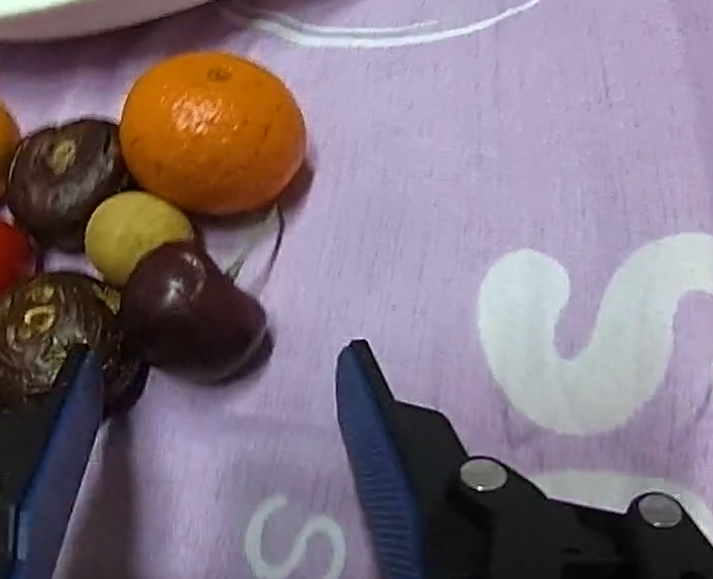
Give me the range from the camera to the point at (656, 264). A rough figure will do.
5 in or so.

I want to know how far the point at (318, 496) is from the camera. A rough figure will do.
Close to 5 in.

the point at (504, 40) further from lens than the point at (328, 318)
Yes

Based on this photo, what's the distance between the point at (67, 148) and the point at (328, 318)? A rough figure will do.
It's about 3 in.

